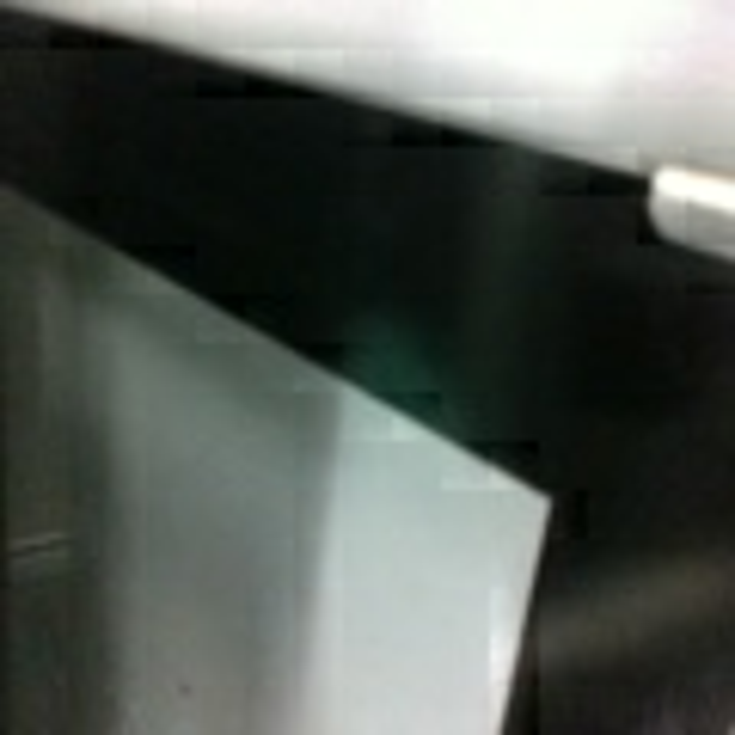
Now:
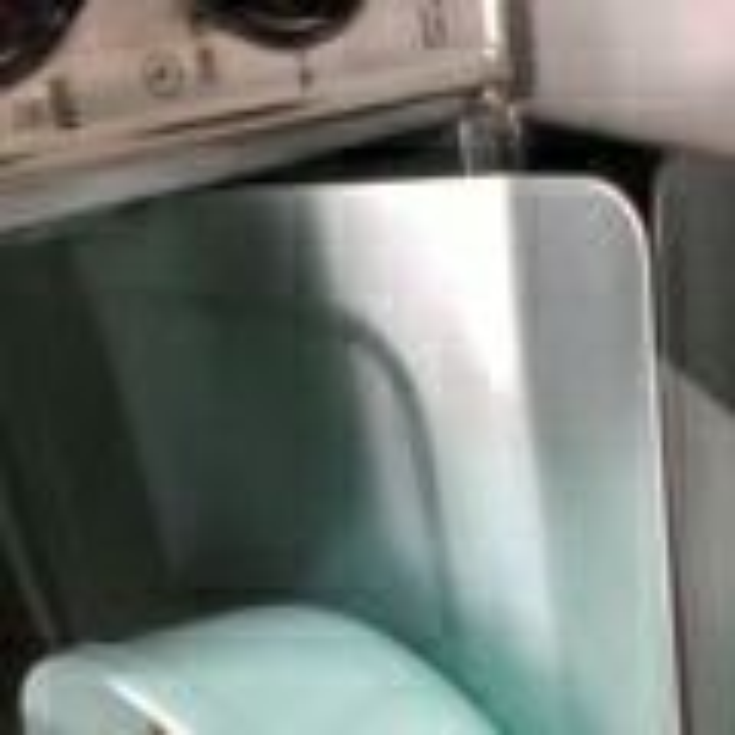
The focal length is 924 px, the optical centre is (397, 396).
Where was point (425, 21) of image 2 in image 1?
out of view
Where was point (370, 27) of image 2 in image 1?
out of view
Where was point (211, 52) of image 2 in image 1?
out of view
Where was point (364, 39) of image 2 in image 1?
out of view
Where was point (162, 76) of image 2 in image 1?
out of view
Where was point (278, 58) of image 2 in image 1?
out of view
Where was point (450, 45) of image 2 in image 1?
out of view
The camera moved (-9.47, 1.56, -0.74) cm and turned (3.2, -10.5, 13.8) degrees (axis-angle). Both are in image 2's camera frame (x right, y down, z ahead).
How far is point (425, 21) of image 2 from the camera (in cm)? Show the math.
Match in image 1: out of view, so can't triangulate
Estimated depth ≈ 17.7 cm
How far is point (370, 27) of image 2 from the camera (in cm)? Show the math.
Match in image 1: out of view, so can't triangulate
Estimated depth ≈ 17.0 cm
